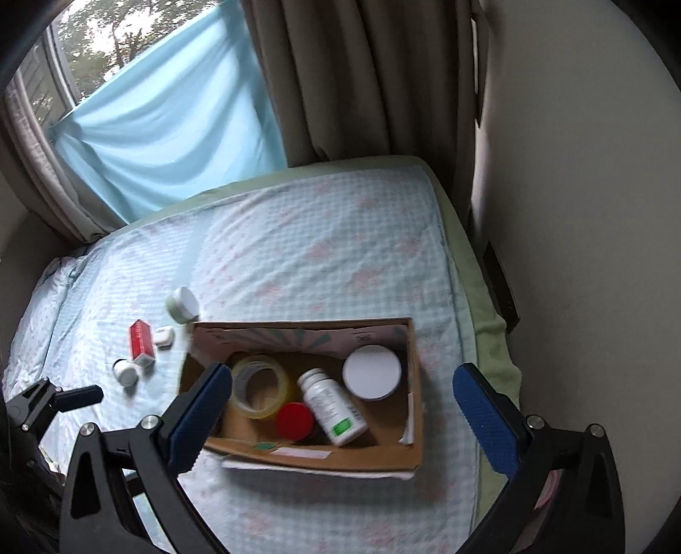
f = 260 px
- If I'm looking through this camera, how far away is the small white bottle at (x=124, y=372) in cm?
- 40.1 cm.
- Checking: how far is the spot at pixel (x=318, y=268) from the small white case at (x=164, y=337) in cm?
- 36.5 cm.
- Say which is nearer to the lens: the small green jar at (x=181, y=304) or the spot at pixel (x=192, y=221).
- The small green jar at (x=181, y=304).
- What's the 3D distance the small white bottle at (x=124, y=372) to the red-and-white carton at (x=141, y=343) in cm?
- 8.5 cm.
- Length of the straight line joining the small green jar at (x=181, y=304) and the spot at pixel (x=165, y=125) in cm?
- 77.6 cm.
- Taking depth into account, what's the distance between the spot at pixel (x=384, y=204) and the spot at pixel (x=384, y=310) in cm?
- 25.4 cm.
